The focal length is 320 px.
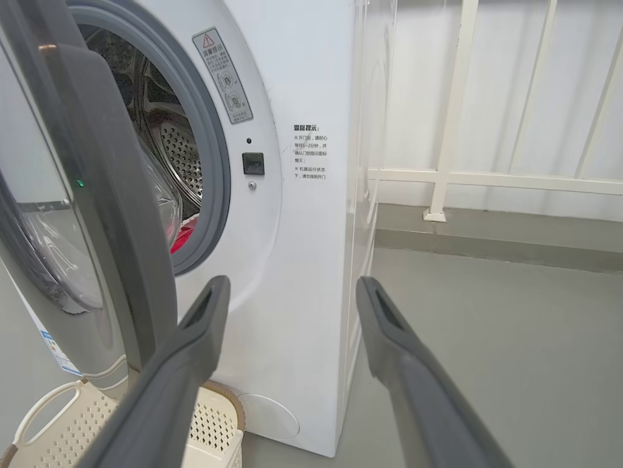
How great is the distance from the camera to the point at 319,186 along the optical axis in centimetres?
30.5

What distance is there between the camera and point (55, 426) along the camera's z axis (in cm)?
42.0

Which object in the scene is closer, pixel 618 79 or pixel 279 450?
pixel 279 450

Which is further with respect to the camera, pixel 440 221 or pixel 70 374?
pixel 440 221

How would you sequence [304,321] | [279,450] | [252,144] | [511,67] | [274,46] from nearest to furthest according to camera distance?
[274,46], [252,144], [304,321], [279,450], [511,67]

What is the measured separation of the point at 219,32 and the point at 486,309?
2.964 feet

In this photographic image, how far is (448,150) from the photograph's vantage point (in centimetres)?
116.4

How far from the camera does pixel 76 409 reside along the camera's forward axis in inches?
17.88

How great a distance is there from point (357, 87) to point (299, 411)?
428 millimetres

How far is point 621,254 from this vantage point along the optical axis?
101.7cm

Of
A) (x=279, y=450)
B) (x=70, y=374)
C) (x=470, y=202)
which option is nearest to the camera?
(x=279, y=450)

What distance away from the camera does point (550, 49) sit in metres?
1.04

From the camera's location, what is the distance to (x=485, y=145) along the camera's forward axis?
1190mm

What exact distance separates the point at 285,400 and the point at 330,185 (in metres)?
0.33

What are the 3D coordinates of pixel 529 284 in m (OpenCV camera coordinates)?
(0.655, 0.153, 0.995)

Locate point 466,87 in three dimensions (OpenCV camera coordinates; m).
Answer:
(0.513, -0.486, 1.140)

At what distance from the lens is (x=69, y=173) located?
0.14 metres

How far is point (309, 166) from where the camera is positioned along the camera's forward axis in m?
0.30

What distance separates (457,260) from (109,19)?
44.21 inches

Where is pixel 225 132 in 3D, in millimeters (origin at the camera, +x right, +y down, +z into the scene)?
(-89, -103, 330)

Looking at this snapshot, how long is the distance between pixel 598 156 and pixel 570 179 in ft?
0.34

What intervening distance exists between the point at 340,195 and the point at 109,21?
0.940 feet

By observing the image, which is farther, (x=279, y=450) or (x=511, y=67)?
(x=511, y=67)
